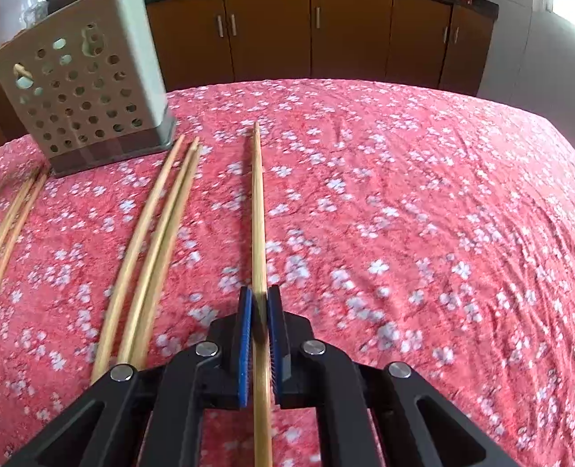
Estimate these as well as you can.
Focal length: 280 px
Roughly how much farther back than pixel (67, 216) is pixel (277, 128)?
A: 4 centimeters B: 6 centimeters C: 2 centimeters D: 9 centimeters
B
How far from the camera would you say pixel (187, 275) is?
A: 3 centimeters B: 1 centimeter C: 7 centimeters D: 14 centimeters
D
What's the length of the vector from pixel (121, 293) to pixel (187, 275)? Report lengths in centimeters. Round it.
4 centimeters
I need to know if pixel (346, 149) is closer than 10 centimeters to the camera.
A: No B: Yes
A
